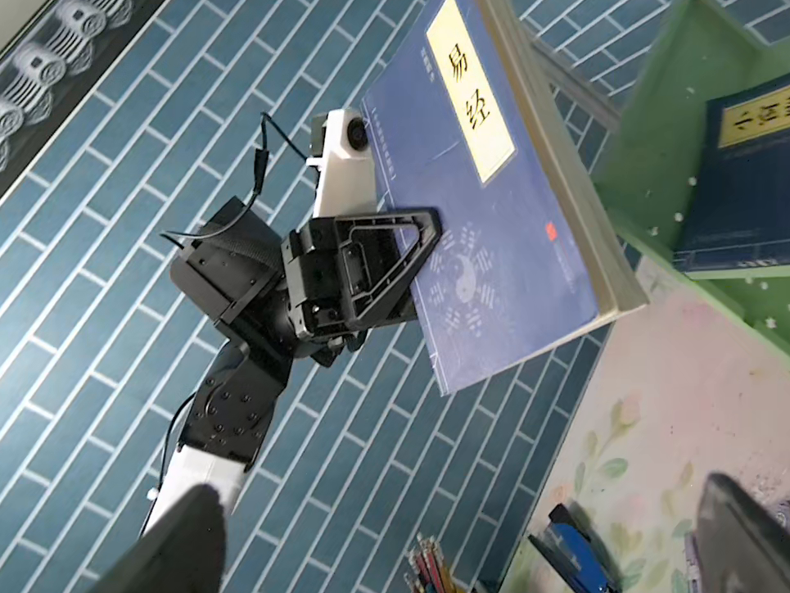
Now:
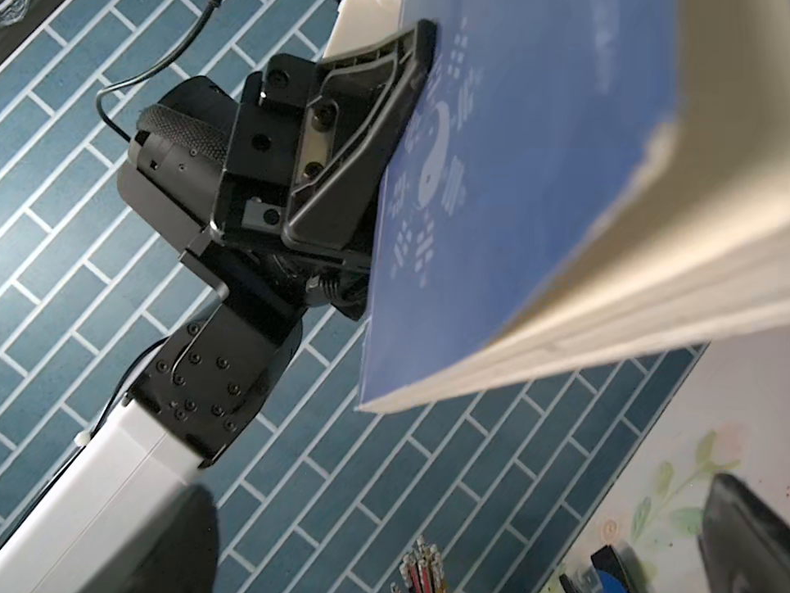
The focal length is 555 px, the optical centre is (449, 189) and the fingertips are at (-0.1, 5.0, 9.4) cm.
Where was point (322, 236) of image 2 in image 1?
[374, 318]
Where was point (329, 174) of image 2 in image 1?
[381, 289]
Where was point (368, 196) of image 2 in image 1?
[402, 293]
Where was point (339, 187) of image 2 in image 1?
[388, 294]
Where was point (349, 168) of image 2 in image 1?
[394, 284]
